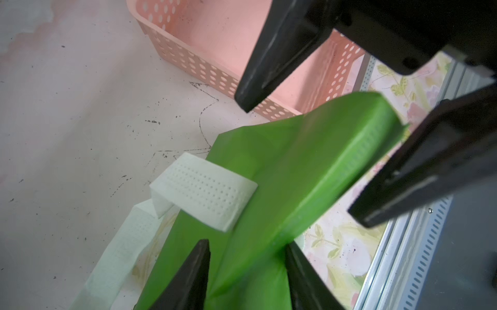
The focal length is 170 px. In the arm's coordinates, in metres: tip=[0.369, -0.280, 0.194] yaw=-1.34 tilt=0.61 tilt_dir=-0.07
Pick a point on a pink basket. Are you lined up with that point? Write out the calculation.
Pink basket: pixel (202, 33)
Going straight down, the gripper lands at: (222, 198)
Error right in the image ≈ -0.034 m
Error up in the image ≈ 0.242 m
Image right, in the arm's axes = (cos(yaw), sin(yaw)) = (cos(-1.34), sin(-1.34)) = (0.229, -0.973)
Image up, in the arm's axes = (-sin(yaw), cos(yaw)) = (0.973, 0.229)
Move = error right × image right + error up × image up = -0.034 × (0.229, -0.973) + 0.242 × (0.973, 0.229) = (0.228, 0.088) m
Target = tip + move = (0.369, -0.280) + (0.228, 0.088) = (0.597, -0.192) m
Length of the move = √(0.228² + 0.088²) = 0.244 m
Lined up (within 0.02 m)? 0.244 ≥ 0.02, so no
